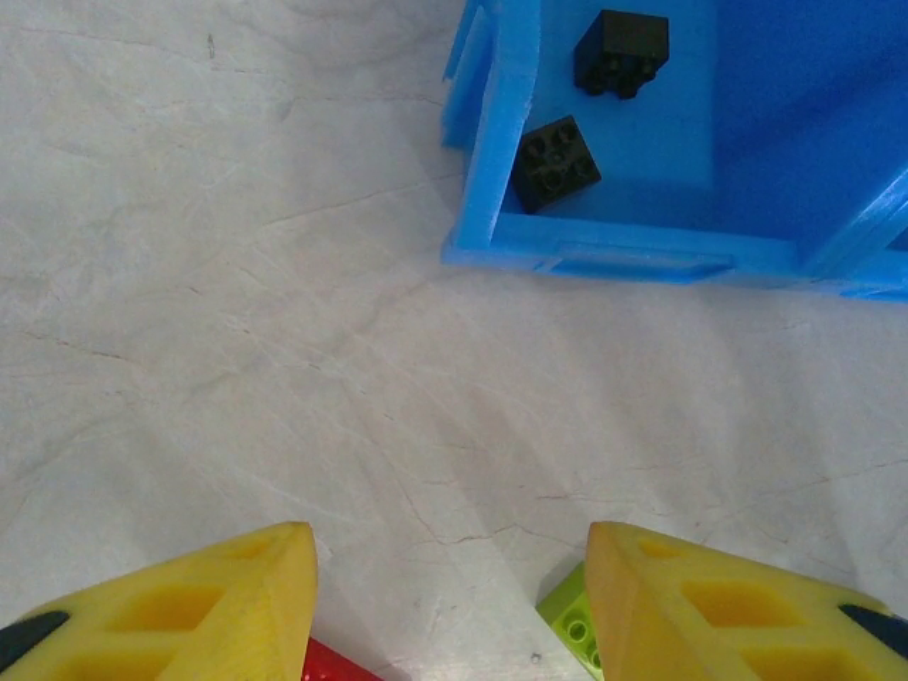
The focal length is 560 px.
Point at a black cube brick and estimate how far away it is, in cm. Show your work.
Pixel: (622, 50)
Opposite edges: (575, 48), (666, 61)
Apparent size = √((666 − 575)² + (61 − 48)²) = 92 px
Physical size ≈ 4.3 cm
Depth = focal length × physical size / apparent size = 560 × 4.3 / 92 = 26.2 cm
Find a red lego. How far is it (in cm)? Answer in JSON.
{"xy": [329, 660], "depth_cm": 22.6}
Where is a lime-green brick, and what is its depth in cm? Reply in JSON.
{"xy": [562, 609], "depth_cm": 23.7}
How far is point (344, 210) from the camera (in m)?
0.248
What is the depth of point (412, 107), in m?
0.256
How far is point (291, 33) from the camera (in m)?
0.249
